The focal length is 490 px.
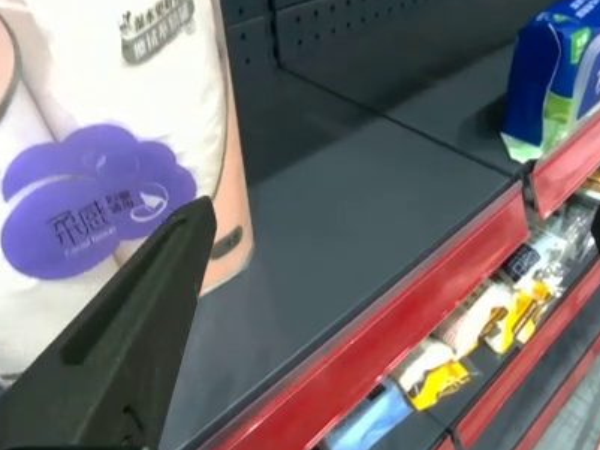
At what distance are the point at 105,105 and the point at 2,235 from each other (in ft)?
0.228

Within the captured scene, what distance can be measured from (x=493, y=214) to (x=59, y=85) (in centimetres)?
27.3

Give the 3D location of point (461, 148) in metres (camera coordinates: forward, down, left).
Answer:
(0.394, -0.064, -0.134)

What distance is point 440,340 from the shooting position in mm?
694

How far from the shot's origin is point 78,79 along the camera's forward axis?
0.200 meters

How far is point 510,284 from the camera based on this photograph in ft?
2.320

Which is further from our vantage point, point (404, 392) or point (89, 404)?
point (404, 392)

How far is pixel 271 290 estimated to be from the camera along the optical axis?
30.2 cm

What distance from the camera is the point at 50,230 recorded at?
22.9 cm

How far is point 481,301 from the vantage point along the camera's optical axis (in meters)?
0.694

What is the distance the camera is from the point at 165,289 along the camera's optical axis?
0.100 meters

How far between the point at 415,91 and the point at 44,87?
0.355 meters

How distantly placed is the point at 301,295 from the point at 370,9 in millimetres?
445

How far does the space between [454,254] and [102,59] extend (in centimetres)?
23.1

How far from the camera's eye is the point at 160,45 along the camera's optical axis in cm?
20.6

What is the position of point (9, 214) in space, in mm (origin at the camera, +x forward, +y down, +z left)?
(217, -4, 115)

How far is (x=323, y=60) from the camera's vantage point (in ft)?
1.819

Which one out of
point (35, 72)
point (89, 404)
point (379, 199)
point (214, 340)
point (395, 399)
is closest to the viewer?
point (89, 404)

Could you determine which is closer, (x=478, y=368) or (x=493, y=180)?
(x=493, y=180)

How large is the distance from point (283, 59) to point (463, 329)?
17.41 inches

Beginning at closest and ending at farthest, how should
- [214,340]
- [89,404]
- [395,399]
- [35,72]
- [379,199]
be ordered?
[89,404] → [35,72] → [214,340] → [379,199] → [395,399]

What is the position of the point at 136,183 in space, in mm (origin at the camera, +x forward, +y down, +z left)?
(236, -19, 72)

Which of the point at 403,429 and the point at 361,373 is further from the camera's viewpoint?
the point at 403,429
